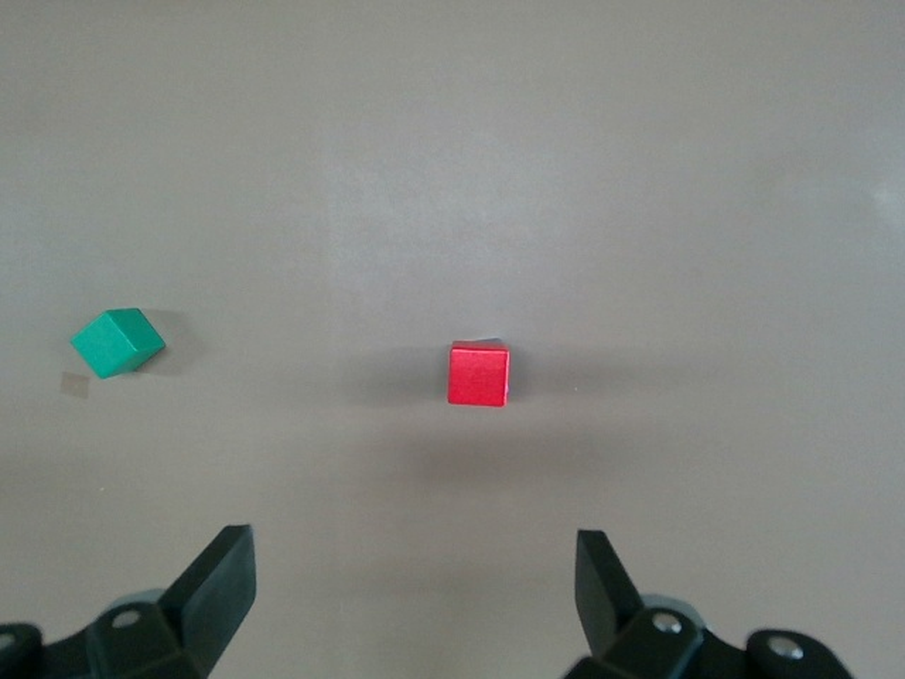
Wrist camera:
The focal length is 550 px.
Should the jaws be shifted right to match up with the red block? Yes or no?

yes

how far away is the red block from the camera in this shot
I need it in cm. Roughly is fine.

46

